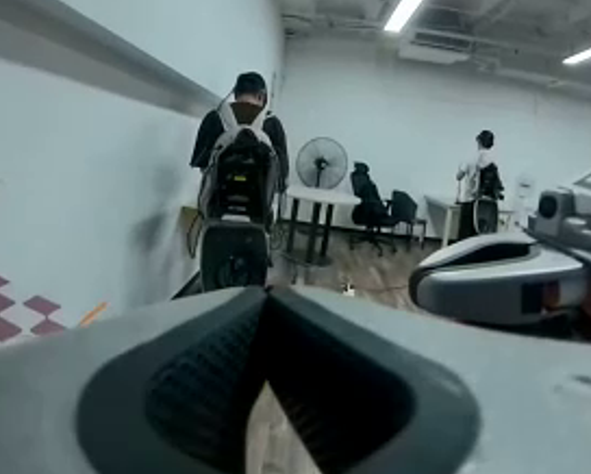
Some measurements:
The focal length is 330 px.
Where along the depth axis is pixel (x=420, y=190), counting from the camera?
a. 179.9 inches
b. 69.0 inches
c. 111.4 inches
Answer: a. 179.9 inches
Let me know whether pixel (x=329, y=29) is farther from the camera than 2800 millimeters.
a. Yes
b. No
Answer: a. Yes
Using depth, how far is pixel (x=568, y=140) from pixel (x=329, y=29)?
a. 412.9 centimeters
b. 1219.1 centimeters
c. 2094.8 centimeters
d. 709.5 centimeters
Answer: a. 412.9 centimeters
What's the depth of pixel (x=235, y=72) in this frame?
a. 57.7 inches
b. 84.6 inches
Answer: b. 84.6 inches
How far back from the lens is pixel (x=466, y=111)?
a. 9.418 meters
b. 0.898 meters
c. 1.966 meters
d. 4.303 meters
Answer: d. 4.303 meters
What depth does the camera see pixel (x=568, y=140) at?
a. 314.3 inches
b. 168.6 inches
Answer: b. 168.6 inches
